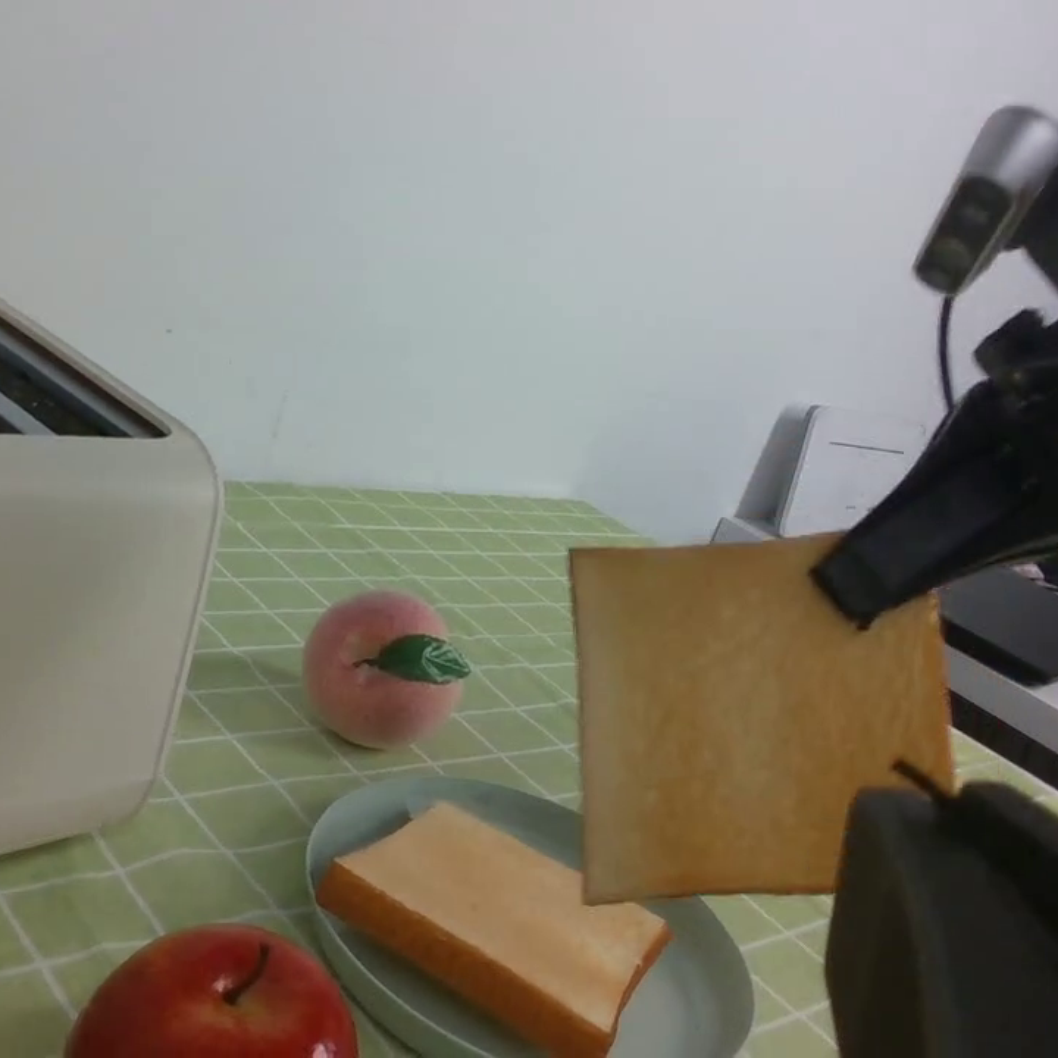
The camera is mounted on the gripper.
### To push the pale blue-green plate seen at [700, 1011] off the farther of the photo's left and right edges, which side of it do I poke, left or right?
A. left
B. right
B

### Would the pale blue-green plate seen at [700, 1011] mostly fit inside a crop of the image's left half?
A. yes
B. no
B

